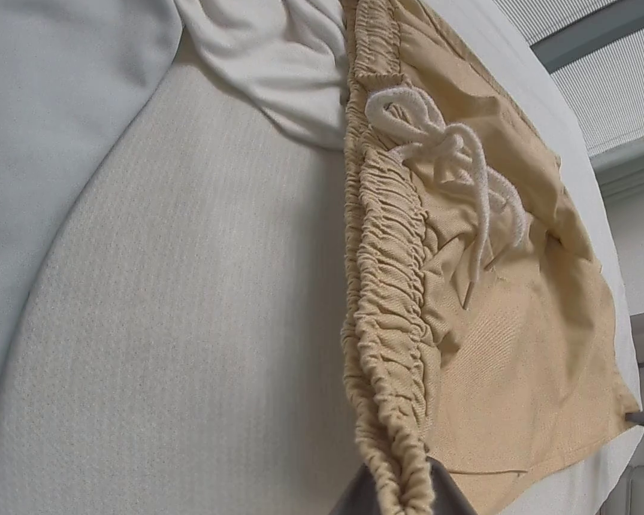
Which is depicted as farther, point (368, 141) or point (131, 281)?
point (368, 141)

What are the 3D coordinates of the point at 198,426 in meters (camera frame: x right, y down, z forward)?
(-0.040, 0.050, 0.087)

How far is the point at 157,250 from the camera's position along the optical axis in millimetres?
102

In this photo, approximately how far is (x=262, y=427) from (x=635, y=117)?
195.5 centimetres

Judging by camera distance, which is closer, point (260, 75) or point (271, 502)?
point (271, 502)

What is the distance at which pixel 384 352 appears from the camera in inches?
3.15

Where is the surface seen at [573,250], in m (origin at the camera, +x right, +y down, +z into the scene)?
(0.258, -0.015, 0.255)

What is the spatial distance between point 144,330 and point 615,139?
2017mm

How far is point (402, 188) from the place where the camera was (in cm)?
12.0

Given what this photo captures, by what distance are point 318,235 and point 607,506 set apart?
7.851 feet

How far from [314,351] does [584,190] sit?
83.4 cm

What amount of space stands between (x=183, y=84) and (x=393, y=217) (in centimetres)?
10.6

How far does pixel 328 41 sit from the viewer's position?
6.28 inches

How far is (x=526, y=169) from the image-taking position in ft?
0.65

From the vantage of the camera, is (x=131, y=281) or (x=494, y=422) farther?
(x=494, y=422)

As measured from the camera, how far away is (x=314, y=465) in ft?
0.33

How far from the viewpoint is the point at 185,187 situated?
114mm

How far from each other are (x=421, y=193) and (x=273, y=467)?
0.12 metres

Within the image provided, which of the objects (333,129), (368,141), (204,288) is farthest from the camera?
(333,129)

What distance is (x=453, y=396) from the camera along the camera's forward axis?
0.451 ft

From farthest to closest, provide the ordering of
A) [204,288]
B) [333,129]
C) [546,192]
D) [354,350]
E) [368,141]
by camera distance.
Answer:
[546,192], [333,129], [368,141], [204,288], [354,350]

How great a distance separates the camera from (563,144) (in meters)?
0.58

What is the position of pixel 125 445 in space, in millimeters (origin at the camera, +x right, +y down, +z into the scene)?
(-59, 51, 74)
